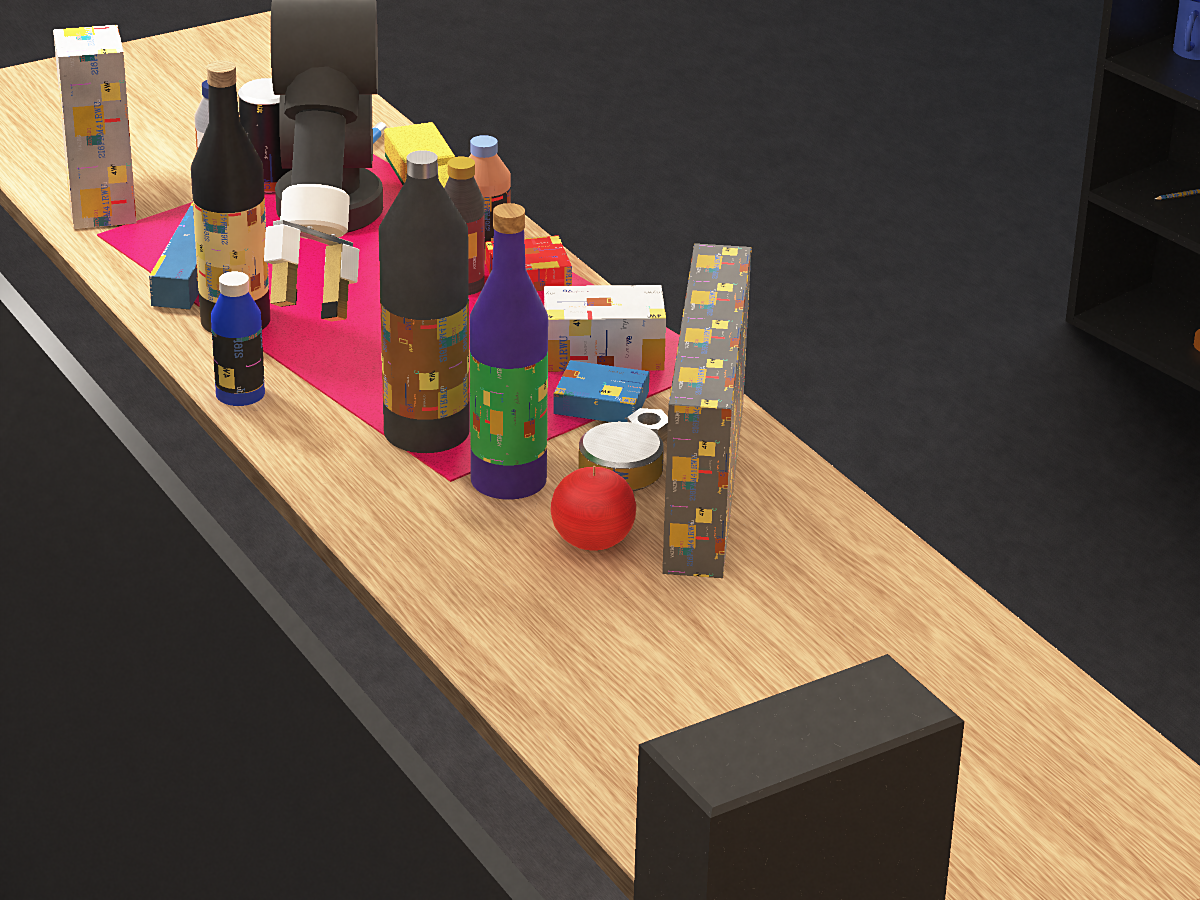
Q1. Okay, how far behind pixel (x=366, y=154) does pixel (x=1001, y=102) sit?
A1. 7.2 feet

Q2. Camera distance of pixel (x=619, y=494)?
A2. 8.9 feet

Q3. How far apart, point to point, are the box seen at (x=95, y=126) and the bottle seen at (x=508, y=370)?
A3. 2.4 feet

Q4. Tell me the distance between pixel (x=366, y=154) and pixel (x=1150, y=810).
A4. 4.2 feet

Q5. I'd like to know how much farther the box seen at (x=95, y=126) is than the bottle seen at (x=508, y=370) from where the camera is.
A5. 1.6 feet

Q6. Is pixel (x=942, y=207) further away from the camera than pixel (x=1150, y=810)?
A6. Yes

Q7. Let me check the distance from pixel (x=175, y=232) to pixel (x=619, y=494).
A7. 2.5 feet

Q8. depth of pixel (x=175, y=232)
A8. 10.5 feet

